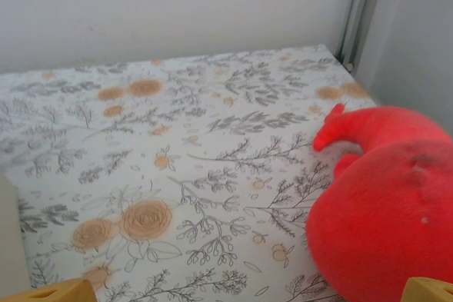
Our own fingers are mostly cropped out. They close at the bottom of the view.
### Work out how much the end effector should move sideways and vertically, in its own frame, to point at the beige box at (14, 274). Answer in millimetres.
Left 155 millimetres and down 70 millimetres.

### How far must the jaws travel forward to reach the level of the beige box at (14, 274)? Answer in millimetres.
Approximately 83 millimetres.

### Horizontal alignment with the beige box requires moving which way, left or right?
Left.

